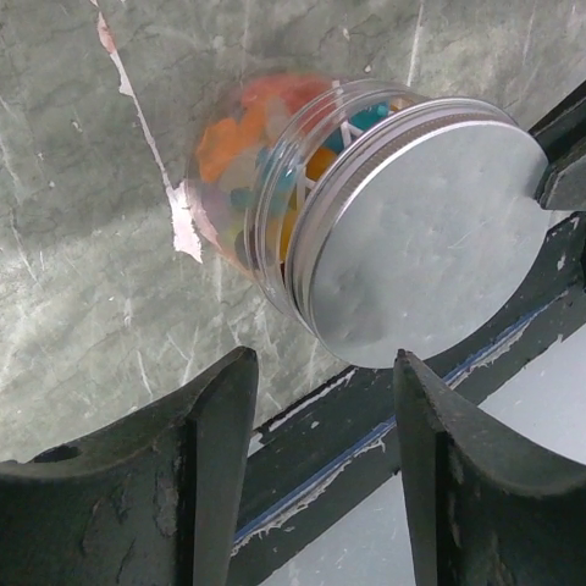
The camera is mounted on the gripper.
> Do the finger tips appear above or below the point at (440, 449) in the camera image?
Above.
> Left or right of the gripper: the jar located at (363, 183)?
Right.
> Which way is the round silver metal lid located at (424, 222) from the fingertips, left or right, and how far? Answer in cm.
Right by 2.6 cm.
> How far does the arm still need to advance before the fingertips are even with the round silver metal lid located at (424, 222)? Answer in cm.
2.1 cm.
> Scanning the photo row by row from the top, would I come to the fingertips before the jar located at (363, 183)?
No.
